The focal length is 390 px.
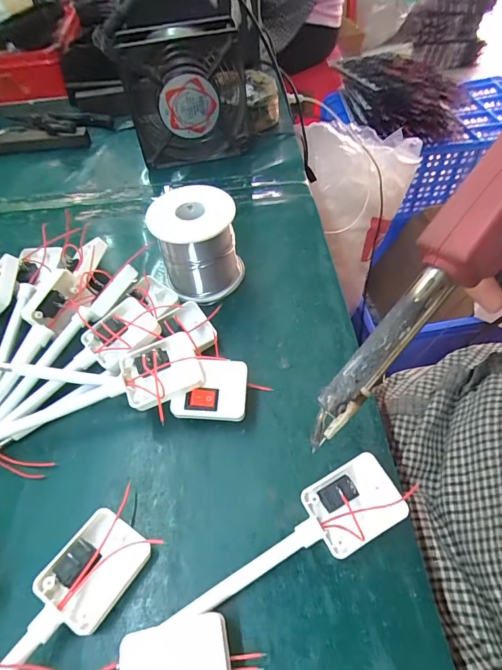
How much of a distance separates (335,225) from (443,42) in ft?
7.236

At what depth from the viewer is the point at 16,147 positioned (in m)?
0.480

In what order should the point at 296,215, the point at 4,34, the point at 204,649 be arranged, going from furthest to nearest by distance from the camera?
the point at 4,34
the point at 296,215
the point at 204,649

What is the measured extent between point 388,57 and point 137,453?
1.292 metres

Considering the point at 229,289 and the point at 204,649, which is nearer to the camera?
the point at 204,649

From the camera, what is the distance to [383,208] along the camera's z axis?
0.811 m

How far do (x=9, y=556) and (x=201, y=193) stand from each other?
0.872 ft

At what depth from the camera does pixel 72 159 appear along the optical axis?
0.468 metres

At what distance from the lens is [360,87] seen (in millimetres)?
1074

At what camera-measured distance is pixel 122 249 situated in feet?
1.219

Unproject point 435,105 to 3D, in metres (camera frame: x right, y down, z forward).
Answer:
(0.453, -0.563, 0.967)

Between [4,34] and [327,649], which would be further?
[4,34]

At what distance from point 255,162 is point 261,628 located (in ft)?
1.405

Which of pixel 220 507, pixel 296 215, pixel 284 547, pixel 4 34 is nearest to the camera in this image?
pixel 284 547

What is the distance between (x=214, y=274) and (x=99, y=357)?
0.364ft

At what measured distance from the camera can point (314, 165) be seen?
706mm

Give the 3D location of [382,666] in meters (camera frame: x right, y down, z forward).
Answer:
(0.061, 0.155, 0.184)

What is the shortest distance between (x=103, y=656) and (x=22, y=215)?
0.386m

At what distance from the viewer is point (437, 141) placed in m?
1.045

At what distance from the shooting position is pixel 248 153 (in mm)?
451

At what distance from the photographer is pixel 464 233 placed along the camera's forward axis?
168 millimetres

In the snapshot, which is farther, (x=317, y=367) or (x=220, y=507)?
(x=317, y=367)

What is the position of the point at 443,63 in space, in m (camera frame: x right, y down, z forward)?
(1.095, -1.541, 2.235)
